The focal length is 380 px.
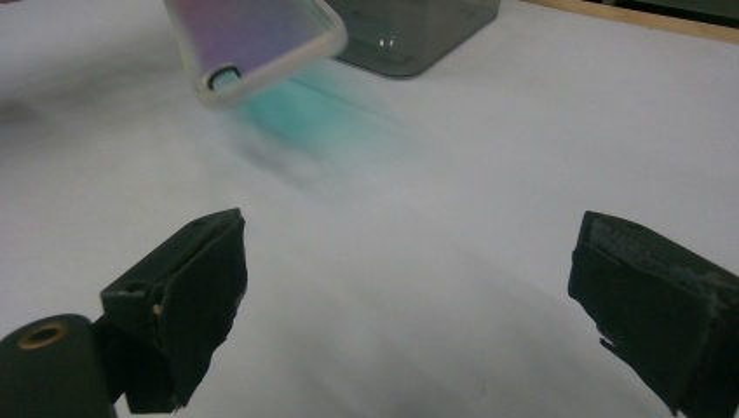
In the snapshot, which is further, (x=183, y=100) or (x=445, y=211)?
(x=183, y=100)

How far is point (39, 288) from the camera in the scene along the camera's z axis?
16.9 centimetres

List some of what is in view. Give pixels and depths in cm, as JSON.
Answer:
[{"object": "case", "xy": [251, 44], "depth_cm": 17.7}]

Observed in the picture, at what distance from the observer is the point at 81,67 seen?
308mm

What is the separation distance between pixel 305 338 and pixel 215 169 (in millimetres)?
119

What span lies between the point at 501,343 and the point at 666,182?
0.448ft

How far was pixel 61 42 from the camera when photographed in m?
0.340

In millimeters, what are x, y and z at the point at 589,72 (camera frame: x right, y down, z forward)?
(164, -101, 277)

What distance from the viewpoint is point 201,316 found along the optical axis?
0.069m

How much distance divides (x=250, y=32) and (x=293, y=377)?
0.521 ft

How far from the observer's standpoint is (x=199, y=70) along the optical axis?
178 mm

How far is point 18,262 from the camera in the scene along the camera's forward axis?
0.586ft

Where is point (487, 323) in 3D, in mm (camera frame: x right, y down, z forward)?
(47, 45, 150)

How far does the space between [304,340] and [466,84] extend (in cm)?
20.9

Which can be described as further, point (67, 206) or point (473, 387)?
point (67, 206)

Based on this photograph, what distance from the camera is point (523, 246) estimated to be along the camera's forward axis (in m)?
0.174

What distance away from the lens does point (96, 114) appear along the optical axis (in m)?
0.260

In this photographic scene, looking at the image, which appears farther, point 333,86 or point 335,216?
point 333,86
